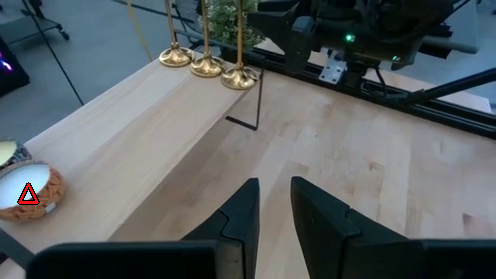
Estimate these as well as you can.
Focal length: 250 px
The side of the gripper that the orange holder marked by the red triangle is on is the left.
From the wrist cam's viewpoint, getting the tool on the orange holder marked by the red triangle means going down.
